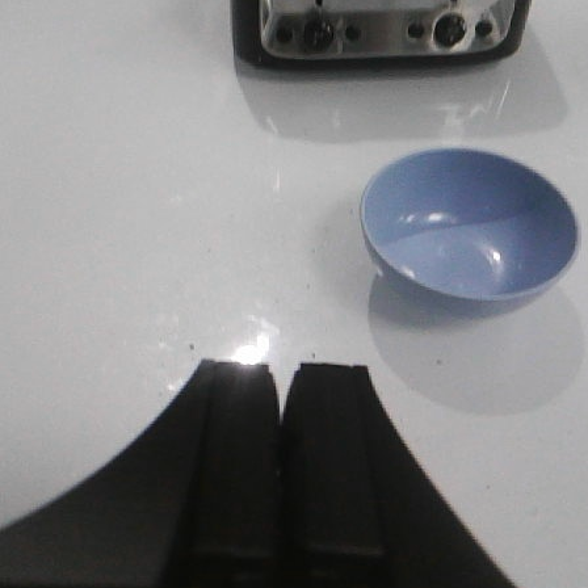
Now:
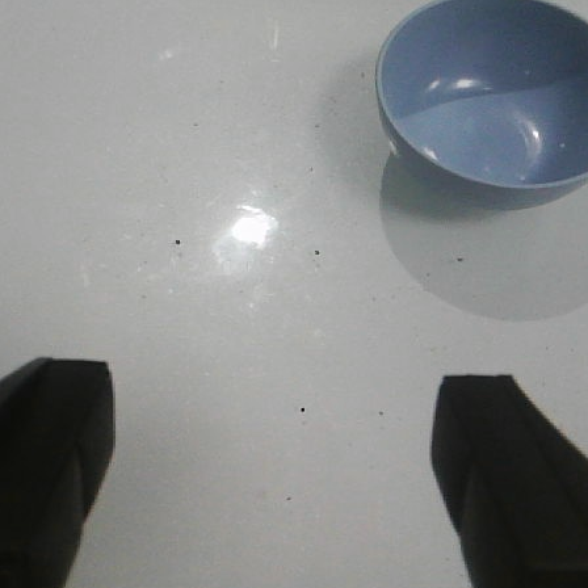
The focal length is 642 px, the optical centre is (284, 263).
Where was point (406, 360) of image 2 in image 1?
hidden
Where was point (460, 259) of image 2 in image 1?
[439, 362]
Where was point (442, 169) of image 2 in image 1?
[419, 285]
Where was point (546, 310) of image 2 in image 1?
[517, 406]
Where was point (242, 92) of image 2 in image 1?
[248, 224]
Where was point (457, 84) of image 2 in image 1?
[429, 218]
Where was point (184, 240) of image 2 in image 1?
[197, 345]
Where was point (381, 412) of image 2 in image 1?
hidden
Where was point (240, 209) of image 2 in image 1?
[246, 319]
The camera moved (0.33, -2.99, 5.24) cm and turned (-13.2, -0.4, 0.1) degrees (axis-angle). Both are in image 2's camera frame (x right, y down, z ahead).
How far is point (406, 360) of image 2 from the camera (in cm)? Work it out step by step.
In image 1: hidden, so can't triangulate
Estimated depth ≈ 32.6 cm
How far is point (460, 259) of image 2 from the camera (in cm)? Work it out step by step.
In image 1: (439, 362)
Lens distortion: small
Corrected for the turn = (439, 362) rotated by (13.2, 0.4, -0.1) degrees = (442, 213)
Shift in y = 213 − 259 = -46 px
Pixels from centre = 213 − 263 = -50 px
Depth = (focal length × move down − pixels from centre × move ahead) ÷ shift = (642 × (-2.99) − (-50) × 5.24) ÷ (-46) = (-1919.58 − (-262)) ÷ (-46) = -1657.58 ÷ (-46) = 36.0 cm
